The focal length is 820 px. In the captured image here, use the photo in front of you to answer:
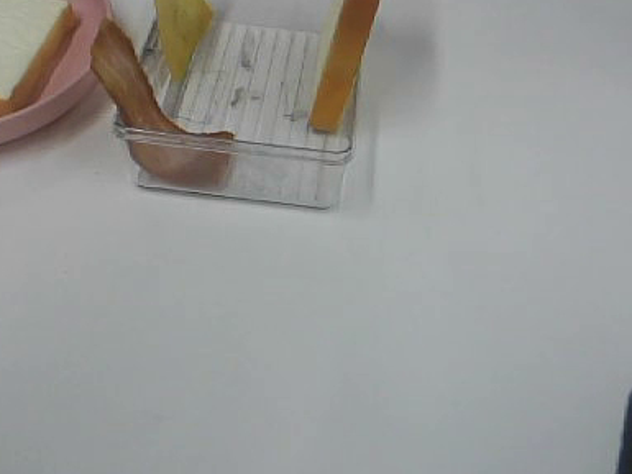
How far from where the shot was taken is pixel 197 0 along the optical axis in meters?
0.56

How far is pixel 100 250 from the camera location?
44.8 centimetres

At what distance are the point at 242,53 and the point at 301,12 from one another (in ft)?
0.19

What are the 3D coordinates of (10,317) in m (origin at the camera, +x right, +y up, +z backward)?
(-0.156, -0.041, -0.416)

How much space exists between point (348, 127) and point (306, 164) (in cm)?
4.9

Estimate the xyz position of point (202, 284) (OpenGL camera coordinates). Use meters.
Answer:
(-0.061, -0.026, -0.437)

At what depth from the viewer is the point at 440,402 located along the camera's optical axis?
1.316 feet

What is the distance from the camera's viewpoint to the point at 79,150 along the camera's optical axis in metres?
0.50

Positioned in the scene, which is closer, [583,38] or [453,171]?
[453,171]

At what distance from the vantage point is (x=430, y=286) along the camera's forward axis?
17.63 inches

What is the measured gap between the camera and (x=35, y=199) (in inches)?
18.44

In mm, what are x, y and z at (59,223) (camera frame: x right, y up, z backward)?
(-144, 7, -458)

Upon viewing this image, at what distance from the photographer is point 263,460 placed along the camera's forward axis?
1.232 ft

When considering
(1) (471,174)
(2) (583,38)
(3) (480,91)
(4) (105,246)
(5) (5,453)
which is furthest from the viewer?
(2) (583,38)

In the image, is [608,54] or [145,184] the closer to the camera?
[145,184]

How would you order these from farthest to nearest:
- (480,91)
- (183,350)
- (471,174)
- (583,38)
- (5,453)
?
1. (583,38)
2. (480,91)
3. (471,174)
4. (183,350)
5. (5,453)

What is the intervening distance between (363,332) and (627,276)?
155mm

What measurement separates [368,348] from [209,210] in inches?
4.96

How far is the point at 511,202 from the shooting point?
49.3cm

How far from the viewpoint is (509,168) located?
513mm

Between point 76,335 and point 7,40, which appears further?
point 7,40

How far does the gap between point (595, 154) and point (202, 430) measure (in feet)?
1.00

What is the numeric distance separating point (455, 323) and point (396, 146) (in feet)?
0.45
